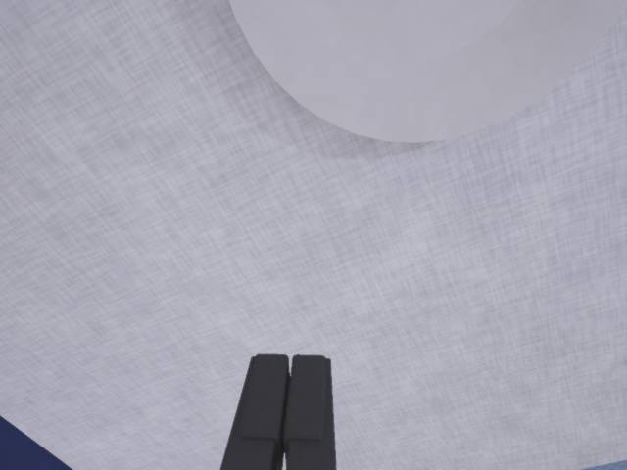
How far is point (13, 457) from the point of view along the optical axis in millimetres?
797

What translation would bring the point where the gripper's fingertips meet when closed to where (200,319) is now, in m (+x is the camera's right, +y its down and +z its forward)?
(-0.104, 0.046, 0.300)

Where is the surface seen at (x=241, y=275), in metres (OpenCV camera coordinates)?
(-0.065, 0.036, 0.381)

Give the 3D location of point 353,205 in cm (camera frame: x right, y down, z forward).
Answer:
(3.2, -2.4, 34.1)

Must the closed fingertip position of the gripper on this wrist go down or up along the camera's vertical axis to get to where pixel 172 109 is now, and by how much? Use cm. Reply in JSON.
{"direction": "up", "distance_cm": 12.6}

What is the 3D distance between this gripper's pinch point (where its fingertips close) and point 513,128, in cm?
27.2

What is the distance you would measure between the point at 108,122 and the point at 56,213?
99 millimetres

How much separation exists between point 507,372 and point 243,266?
295mm

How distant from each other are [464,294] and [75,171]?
13.54 inches

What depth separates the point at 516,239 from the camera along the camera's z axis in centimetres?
35.5

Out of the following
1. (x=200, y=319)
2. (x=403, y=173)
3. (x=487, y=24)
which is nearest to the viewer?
(x=487, y=24)

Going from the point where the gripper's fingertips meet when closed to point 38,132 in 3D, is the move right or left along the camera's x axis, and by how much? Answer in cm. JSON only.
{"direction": "left", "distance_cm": 19.8}

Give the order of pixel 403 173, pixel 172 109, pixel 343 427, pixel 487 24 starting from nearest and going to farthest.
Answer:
1. pixel 487 24
2. pixel 172 109
3. pixel 403 173
4. pixel 343 427

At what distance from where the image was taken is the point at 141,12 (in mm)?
271

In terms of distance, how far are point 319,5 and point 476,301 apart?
0.28 metres

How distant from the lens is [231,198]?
1.115ft

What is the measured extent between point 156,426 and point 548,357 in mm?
440

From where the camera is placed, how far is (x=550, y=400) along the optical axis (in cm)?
46.3

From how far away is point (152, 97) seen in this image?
29.9cm

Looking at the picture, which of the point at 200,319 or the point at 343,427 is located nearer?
the point at 200,319

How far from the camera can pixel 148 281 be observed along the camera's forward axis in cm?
38.6

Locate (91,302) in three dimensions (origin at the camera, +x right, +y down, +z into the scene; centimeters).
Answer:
(-20.9, 6.3, 40.0)

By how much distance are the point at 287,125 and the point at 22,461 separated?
2.936 ft

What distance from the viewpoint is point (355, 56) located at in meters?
0.28

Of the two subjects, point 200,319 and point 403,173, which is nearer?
point 403,173

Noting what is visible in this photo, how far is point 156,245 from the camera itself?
1.198 ft
